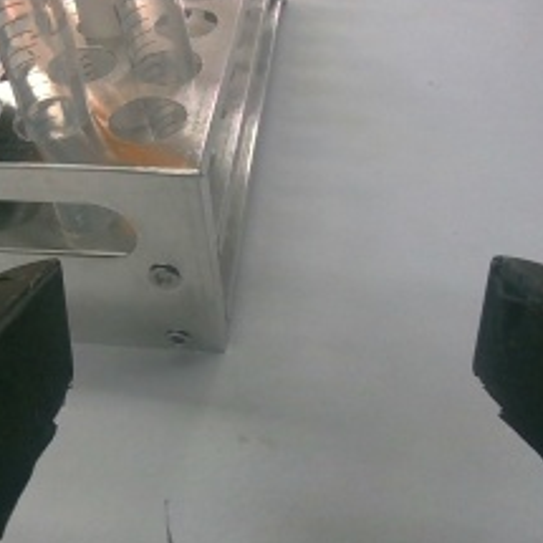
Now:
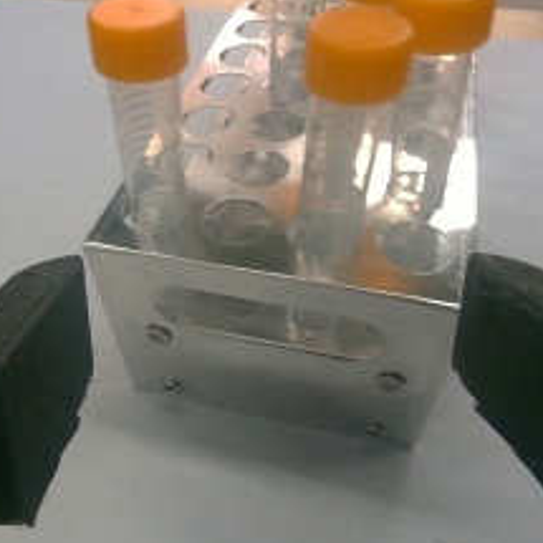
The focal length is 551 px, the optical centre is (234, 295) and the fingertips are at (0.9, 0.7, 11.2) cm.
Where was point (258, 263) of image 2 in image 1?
out of view
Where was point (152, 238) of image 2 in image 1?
out of view
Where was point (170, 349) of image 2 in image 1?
out of view
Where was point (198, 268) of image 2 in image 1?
out of view
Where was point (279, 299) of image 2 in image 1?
[10, 193]
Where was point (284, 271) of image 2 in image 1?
[8, 159]
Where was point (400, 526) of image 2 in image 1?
[205, 428]
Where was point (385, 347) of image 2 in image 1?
[138, 233]
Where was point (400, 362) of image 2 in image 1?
[160, 249]
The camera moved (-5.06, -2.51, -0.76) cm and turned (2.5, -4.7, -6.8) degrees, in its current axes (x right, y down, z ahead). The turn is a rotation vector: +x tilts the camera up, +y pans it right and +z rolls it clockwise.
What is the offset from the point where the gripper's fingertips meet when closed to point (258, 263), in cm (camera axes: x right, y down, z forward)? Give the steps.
Same point in image 1: out of view, so can't triangulate
Depth ~ 14.0 cm
Right of the camera = (x - centre x) * depth / focal length = (258 - 234) * 14.0 / 551 = 0.6 cm
Down from the camera = (y - centre y) * depth / focal length = (263 - 295) * 14.0 / 551 = -0.8 cm
Offset = (right, down, depth) - fingertips = (0.6, -0.8, 14.0) - (0.9, 0.7, 11.2) = (-0.3, -1.5, 2.8) cm
Between the fingers? no
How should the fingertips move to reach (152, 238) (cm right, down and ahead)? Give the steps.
Same point in image 1: out of view, so can't triangulate
Depth ~ 14.8 cm
Right of the camera = (x - centre x) * depth / focal length = (152 - 234) * 14.8 / 551 = -2.2 cm
Down from the camera = (y - centre y) * depth / focal length = (238 - 295) * 14.8 / 551 = -1.5 cm
Offset = (right, down, depth) - fingertips = (-2.2, -1.5, 14.8) - (0.9, 0.7, 11.2) = (-3.1, -2.2, 3.6) cm
Between the fingers? no
